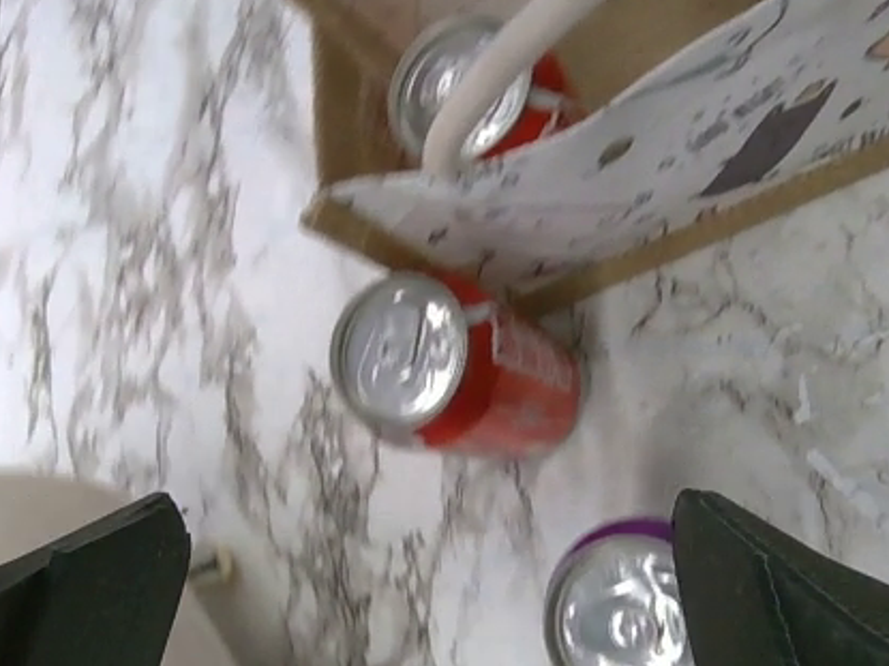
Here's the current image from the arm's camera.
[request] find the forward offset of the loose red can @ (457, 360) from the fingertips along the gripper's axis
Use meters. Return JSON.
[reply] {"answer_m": 0.109}
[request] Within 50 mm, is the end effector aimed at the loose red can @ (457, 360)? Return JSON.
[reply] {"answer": false}
